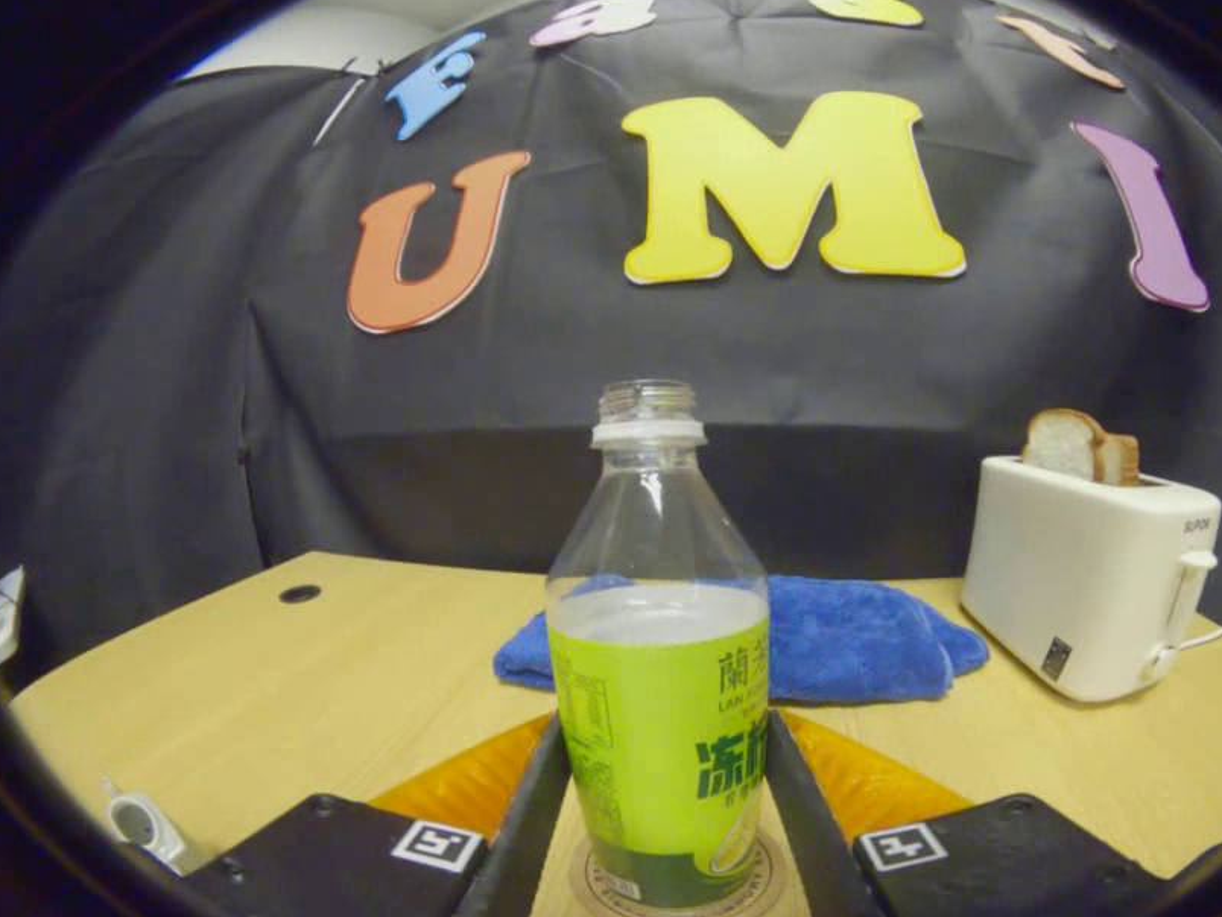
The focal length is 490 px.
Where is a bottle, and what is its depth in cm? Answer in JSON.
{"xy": [660, 609], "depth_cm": 10.5}
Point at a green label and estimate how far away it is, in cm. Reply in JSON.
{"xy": [660, 703], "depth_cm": 10.1}
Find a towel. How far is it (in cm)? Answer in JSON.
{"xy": [870, 647], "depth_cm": 30.2}
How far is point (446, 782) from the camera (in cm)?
8.7
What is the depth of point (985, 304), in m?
0.359
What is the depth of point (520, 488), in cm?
53.4
